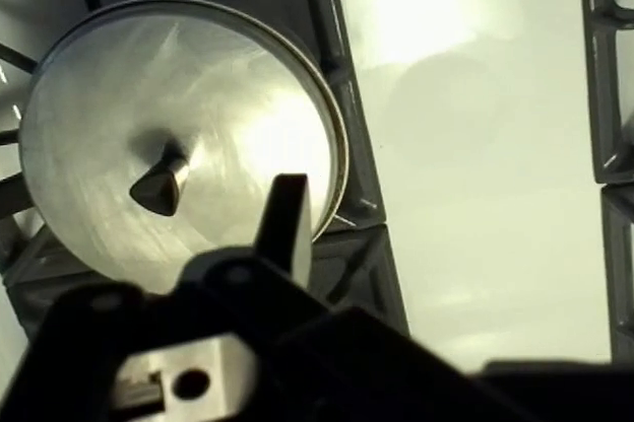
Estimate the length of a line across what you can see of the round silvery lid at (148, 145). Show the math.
Real size: about 15.5 cm
Edges: (30, 190), (322, 81)
Size in pixels = sqrt((322 - 30)^2 + (190 - 81)^2) = 312 px
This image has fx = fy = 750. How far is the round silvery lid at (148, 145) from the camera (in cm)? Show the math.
Distance = focal length * real size / size in pixels = 750 * 15.5 / 312 = 37.3 cm
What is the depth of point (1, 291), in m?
0.514
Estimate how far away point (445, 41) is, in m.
0.450
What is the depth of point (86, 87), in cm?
35.4
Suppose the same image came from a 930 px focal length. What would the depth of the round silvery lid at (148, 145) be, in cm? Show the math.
Distance = focal length * real size / size in pixels = 930 * 15.5 / 312 = 46.2 cm
